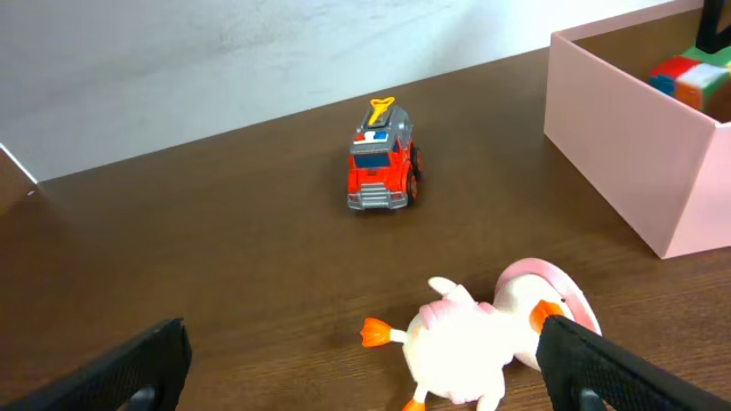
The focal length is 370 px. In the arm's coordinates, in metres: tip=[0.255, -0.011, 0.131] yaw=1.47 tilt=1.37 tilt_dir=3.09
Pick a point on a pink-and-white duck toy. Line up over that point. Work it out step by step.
Pink-and-white duck toy: pixel (480, 337)
Spot straight below the gripper: below the picture
Error right in the picture ≈ 0.039 m
Error up in the picture ≈ 0.055 m
Picture right, in the arm's axes = (cos(yaw), sin(yaw)) = (cos(1.47), sin(1.47)) = (0.101, 0.995)
Picture up, in the arm's axes = (-sin(yaw), cos(yaw)) = (-0.995, 0.101)
Move = error right × picture right + error up × picture up = 0.039 × (0.101, 0.995) + 0.055 × (-0.995, 0.101) = (-0.051, 0.044) m
New position = tip + move = (0.255, -0.011) + (-0.051, 0.044) = (0.204, 0.033) m
Length of the move = √((-0.051)² + 0.044²) = 0.067 m
Lined up to begin with (within 0.02 m)? 0.067 ≥ 0.02, so no
